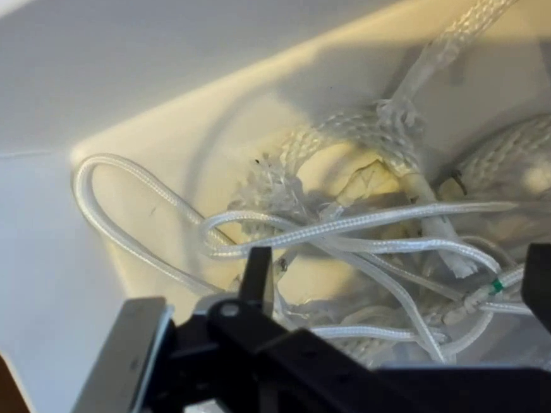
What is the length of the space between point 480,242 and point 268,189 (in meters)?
0.119

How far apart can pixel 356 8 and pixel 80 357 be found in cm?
23.9

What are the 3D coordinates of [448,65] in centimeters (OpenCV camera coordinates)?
(9.0, -7.3, 23.5)

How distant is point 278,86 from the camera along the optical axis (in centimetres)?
25.5

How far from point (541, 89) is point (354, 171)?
0.344 feet

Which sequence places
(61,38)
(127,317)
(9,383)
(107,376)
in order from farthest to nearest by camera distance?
(9,383) → (61,38) → (127,317) → (107,376)

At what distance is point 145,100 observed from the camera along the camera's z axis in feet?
0.846

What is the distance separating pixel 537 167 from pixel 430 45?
0.279 feet

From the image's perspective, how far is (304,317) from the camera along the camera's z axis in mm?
271

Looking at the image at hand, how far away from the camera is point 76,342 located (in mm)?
268

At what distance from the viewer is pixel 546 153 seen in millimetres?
232

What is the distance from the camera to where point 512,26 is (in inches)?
8.93

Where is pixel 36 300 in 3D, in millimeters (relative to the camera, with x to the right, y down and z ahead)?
(-124, 50, 254)

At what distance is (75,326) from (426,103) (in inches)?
9.03

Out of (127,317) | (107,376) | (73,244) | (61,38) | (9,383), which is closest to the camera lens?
(107,376)

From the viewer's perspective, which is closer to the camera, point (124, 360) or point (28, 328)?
point (124, 360)

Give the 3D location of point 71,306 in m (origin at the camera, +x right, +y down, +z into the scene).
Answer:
(-0.114, 0.057, 0.273)

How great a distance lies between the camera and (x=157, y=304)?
11.8 cm

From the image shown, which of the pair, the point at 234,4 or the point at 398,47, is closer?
the point at 234,4

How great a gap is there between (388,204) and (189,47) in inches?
5.00

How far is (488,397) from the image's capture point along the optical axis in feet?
0.271

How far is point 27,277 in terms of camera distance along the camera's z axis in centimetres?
25.2

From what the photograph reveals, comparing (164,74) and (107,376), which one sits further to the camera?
(164,74)
